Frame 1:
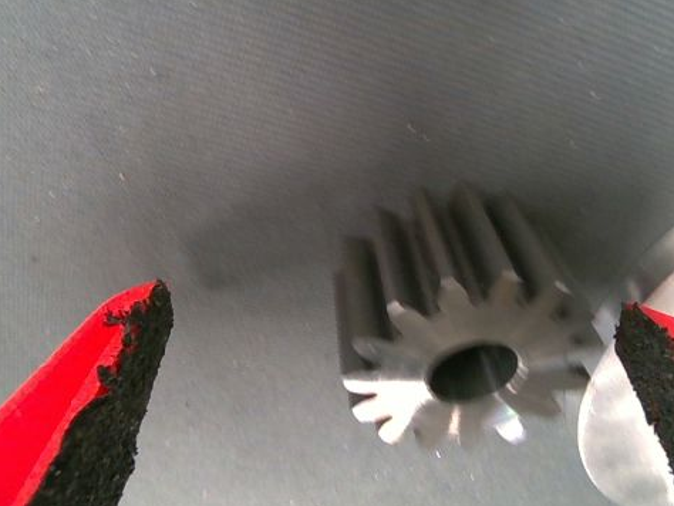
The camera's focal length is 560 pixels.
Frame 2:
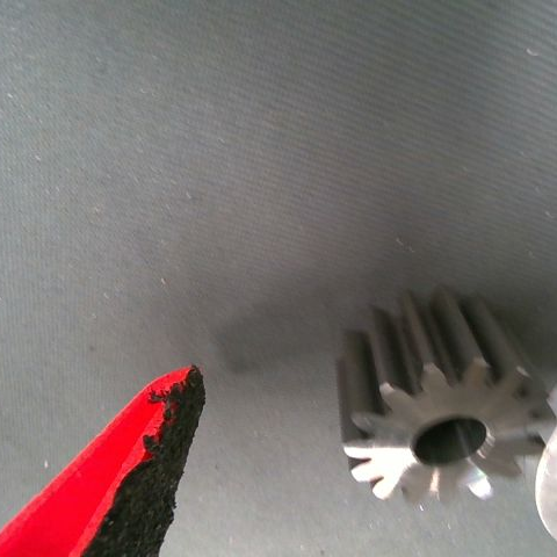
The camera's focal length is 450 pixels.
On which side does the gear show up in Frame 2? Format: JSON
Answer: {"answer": "right"}
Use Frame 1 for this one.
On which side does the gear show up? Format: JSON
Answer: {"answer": "right"}
